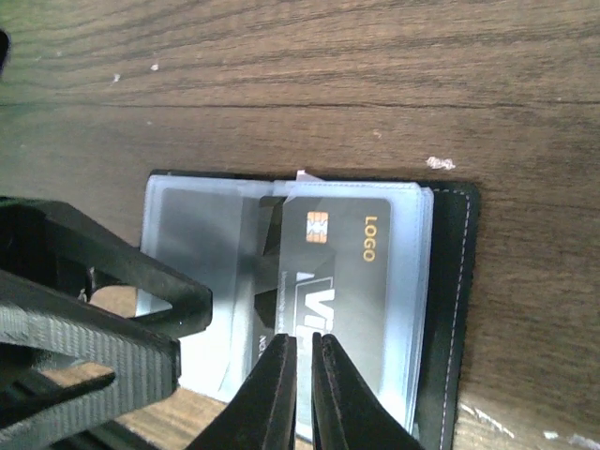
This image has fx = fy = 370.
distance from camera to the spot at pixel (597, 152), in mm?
about 105 millimeters
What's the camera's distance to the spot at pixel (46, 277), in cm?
about 13.6 centimeters
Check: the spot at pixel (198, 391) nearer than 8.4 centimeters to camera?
no
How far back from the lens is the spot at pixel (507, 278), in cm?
about 11.5 centimeters
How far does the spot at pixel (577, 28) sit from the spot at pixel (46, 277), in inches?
about 7.7 inches
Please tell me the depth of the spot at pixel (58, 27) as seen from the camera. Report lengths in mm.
about 244 millimeters
